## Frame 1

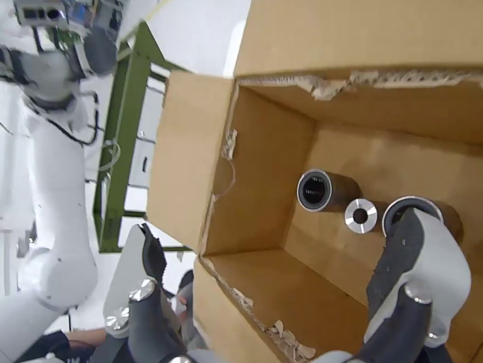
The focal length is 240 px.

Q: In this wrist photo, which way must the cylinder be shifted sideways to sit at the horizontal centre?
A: left
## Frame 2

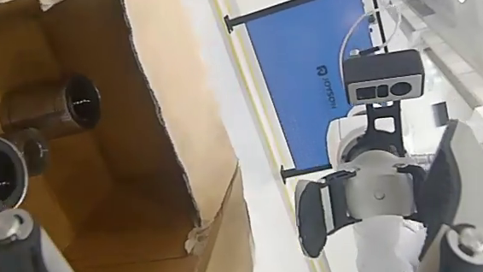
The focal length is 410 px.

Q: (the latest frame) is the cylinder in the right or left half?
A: left
